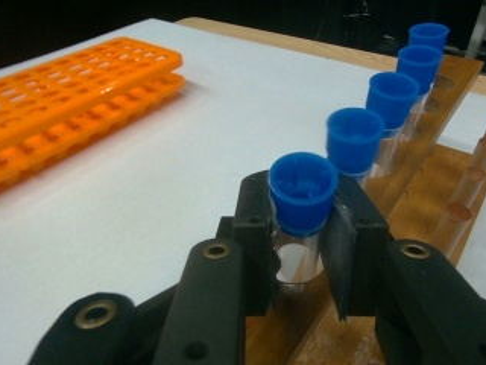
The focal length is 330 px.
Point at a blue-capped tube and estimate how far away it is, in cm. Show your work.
Pixel: (302, 175)
Endpoints: (303, 152), (303, 282)
Size in the image = 282 - 152 = 130 px
Actual size ~ 3.6 cm
Distance from the camera = focal length * actual size / size in the image = 330 * 3.6 / 130 = 9.1 cm
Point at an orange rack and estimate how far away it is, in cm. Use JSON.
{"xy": [23, 119], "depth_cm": 27.5}
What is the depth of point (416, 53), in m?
0.133
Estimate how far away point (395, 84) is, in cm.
11.5
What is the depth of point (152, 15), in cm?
133.2
